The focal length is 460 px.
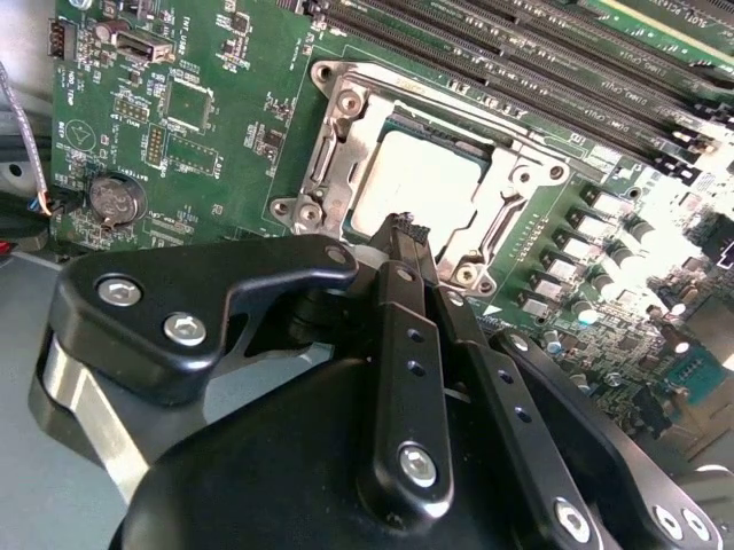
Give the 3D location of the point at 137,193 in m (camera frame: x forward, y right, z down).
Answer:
(0.188, -0.095, -0.033)

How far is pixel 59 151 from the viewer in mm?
185

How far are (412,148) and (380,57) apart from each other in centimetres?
3.3

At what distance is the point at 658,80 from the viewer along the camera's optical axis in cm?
15.2

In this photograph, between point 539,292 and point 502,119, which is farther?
point 539,292

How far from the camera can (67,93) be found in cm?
17.3

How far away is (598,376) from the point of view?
0.724 ft

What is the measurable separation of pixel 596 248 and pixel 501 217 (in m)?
0.044

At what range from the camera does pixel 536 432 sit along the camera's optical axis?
0.080 meters

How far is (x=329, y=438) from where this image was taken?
0.071 m

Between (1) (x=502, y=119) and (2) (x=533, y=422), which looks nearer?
(2) (x=533, y=422)

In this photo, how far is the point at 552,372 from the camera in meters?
0.111

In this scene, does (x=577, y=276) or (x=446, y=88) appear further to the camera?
(x=577, y=276)

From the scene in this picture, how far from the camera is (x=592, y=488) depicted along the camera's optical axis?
92mm

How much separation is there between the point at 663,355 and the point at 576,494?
0.581 ft

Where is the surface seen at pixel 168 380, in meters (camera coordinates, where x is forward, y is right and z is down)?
(0.068, -0.030, 0.016)

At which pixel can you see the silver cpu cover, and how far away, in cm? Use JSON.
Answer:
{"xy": [338, 138], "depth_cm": 16.9}

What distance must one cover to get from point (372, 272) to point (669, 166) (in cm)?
11.8
